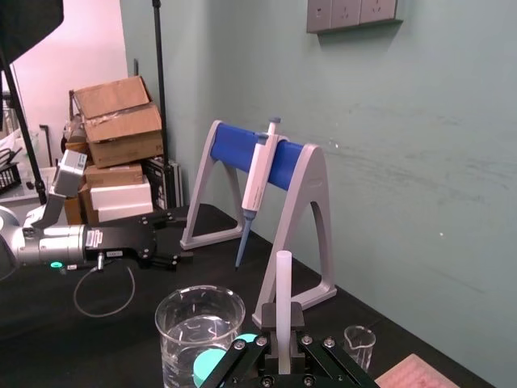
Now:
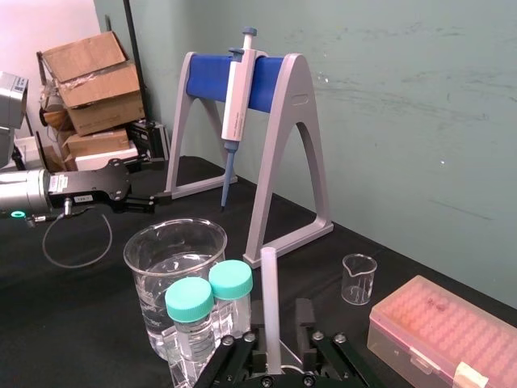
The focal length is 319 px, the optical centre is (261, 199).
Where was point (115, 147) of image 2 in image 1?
[129, 181]
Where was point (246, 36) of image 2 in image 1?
[271, 123]
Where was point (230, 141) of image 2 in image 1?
[249, 210]
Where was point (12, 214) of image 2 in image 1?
[51, 265]
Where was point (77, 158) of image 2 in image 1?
[92, 189]
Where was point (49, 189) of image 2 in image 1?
[86, 244]
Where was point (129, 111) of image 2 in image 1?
[147, 148]
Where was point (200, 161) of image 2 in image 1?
[214, 211]
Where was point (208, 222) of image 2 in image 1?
[230, 292]
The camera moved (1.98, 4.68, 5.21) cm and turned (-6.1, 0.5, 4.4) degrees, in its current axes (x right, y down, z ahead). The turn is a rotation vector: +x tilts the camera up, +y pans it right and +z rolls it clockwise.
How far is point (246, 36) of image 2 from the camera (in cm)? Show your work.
In image 1: (271, 123)
Lens distortion: small
Without the rotation = (271, 123) rotated by (6.1, -0.5, -4.4) degrees = (261, 86)
Disparity in y = 86 − 36 = 50 px
Pixels from centre = 86 − 199 = -113 px
Depth = (focal length × move down − pixels from centre × move ahead) ÷ disparity = (319 × 4.68 − (-113) × 5.21) ÷ 50 = (1492.92 − (-588.73)) ÷ 50 = 2081.65 ÷ 50 = 41.6 cm
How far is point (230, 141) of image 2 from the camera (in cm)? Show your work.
In image 1: (249, 210)
Lens distortion: small
Without the rotation = (249, 210) rotated by (6.1, -0.5, -4.4) degrees = (246, 177)
Disparity in y = 177 − 141 = 36 px
Pixels from centre = 177 − 199 = -22 px
Depth = (focal length × move down − pixels from centre × move ahead) ÷ disparity = (319 × 4.68 − (-22) × 5.21) ÷ 36 = (1492.92 − (-114.62)) ÷ 36 = 1607.54 ÷ 36 = 44.7 cm
